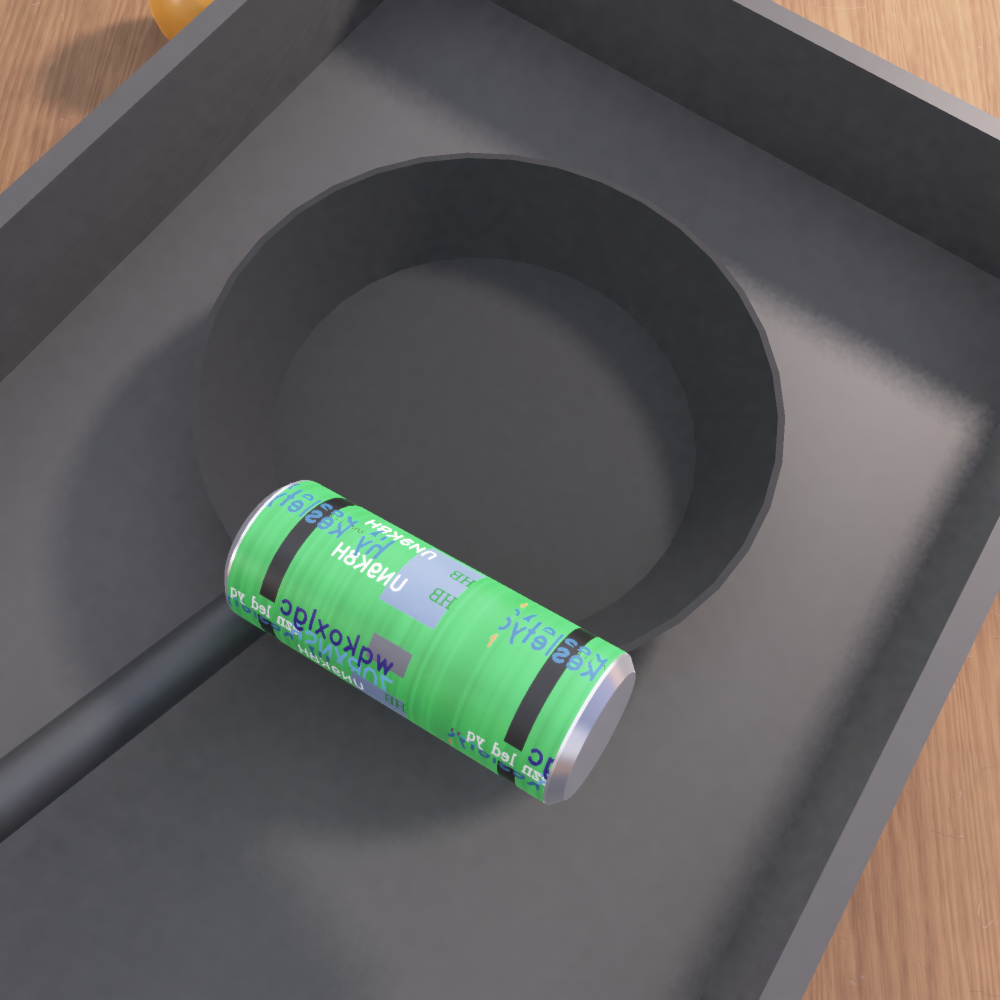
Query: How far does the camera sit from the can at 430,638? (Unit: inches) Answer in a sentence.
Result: The picture puts the can at 430,638 at a depth of 13.3 inches.
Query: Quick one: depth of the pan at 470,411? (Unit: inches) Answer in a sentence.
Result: The distance from the camera to the pan at 470,411 is 19.2 inches.
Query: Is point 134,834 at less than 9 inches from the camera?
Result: no
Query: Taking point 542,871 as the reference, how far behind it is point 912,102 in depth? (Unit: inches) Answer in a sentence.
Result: From the viewpoint, point 912,102 is farther than point 542,871 by approximately 3.1 inches.
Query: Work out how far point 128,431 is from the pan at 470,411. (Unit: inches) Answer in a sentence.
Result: The vector from point 128,431 to the pan at 470,411 has a length of 5.8 inches.
